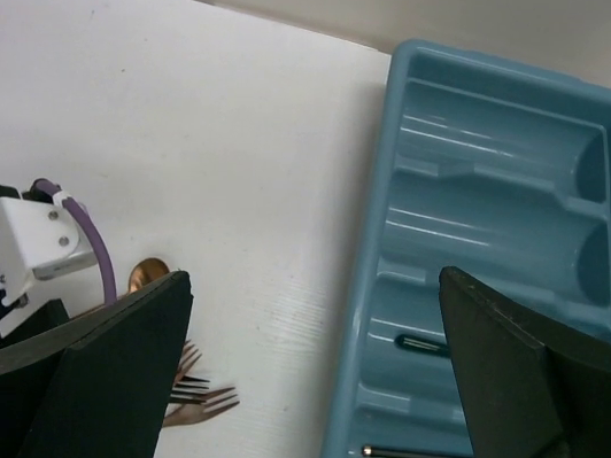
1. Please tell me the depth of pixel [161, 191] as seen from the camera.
50.5 centimeters
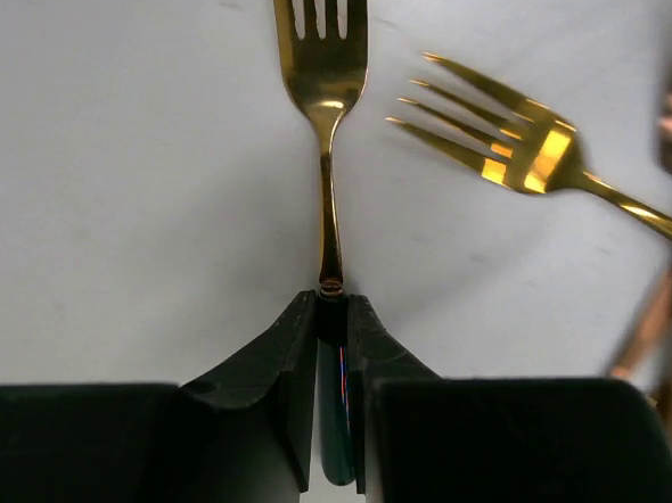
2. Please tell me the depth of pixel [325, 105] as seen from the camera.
11.8 centimeters
